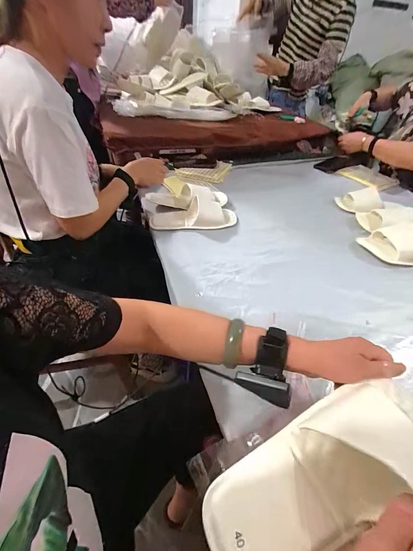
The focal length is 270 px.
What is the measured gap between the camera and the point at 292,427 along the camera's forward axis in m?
0.291

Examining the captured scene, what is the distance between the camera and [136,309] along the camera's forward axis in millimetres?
350

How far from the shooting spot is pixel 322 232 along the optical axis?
0.754m

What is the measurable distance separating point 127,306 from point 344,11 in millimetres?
1675

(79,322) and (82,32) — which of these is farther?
(82,32)

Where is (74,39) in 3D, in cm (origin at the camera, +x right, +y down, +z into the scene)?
(-26.9, -47.9, 54.0)

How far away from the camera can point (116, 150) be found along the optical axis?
1.017 m

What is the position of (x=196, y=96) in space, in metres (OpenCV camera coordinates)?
(-0.045, -0.827, 1.229)

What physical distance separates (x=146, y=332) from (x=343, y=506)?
27.3 cm

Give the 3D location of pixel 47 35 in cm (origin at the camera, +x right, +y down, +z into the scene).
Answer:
(-32.2, -48.5, 53.8)

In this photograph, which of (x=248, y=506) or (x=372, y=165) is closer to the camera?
(x=248, y=506)

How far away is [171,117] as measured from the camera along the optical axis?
119.2cm

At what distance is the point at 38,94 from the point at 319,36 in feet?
5.003

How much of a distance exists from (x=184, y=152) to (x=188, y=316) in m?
0.910

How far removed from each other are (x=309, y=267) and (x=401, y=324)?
0.207 m

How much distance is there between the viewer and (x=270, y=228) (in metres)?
0.756

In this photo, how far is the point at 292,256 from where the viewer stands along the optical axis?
64.8 centimetres

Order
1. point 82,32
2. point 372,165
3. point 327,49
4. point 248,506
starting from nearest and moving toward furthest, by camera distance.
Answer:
point 248,506, point 82,32, point 372,165, point 327,49

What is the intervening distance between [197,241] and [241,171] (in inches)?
20.24

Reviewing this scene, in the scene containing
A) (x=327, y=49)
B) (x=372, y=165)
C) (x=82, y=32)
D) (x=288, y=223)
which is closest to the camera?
(x=82, y=32)

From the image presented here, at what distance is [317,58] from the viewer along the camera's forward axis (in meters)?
1.382

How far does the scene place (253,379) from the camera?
0.347 m

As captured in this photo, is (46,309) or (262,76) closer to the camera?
(46,309)
